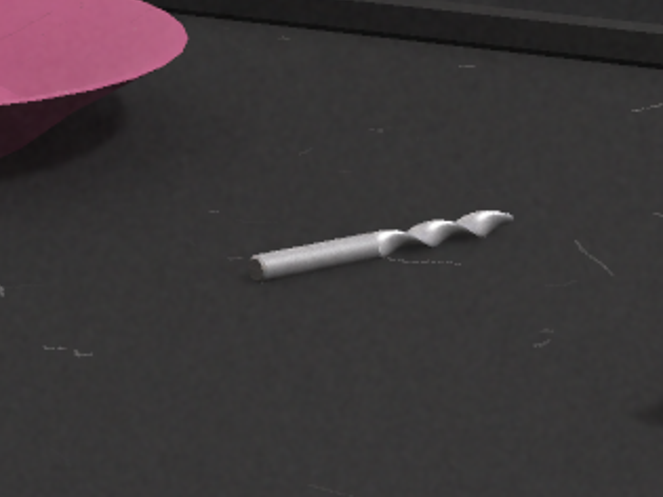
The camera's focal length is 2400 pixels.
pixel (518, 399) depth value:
40.0 cm
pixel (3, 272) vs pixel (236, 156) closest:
Pixel (3, 272)
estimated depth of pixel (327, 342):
42.2 cm
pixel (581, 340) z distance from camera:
43.1 cm
